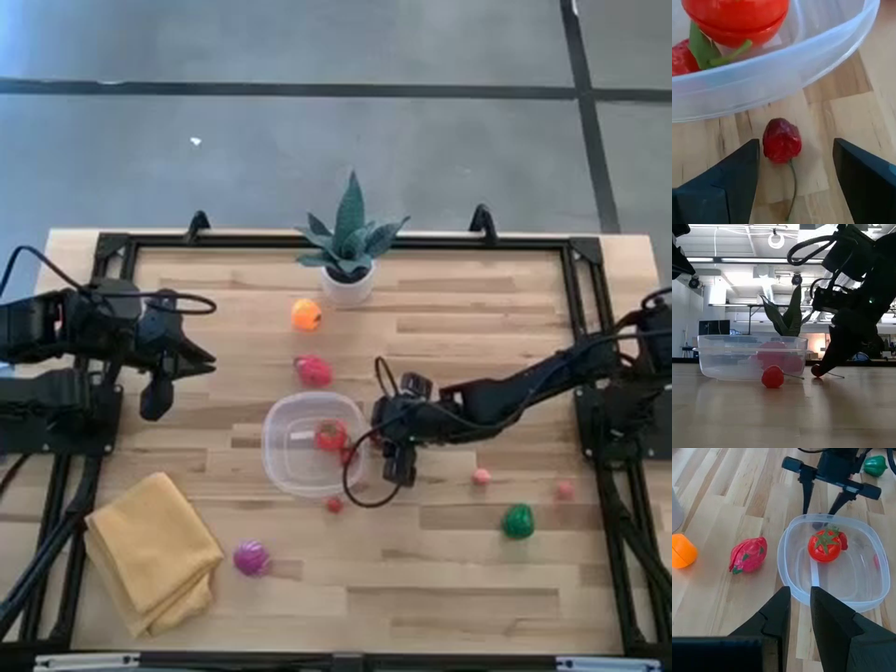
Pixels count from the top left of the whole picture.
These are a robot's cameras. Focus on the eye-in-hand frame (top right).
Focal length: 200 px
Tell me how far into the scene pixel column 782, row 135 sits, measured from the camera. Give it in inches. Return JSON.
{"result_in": 4.0}
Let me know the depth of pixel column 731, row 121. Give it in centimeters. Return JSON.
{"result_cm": 11.9}
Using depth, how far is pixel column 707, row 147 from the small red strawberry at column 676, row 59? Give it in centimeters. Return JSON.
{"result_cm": 5.1}
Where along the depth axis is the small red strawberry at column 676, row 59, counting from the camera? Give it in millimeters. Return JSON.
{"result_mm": 90}
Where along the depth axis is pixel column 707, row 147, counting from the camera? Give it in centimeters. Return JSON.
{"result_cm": 11.5}
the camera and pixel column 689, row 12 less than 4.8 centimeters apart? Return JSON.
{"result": false}
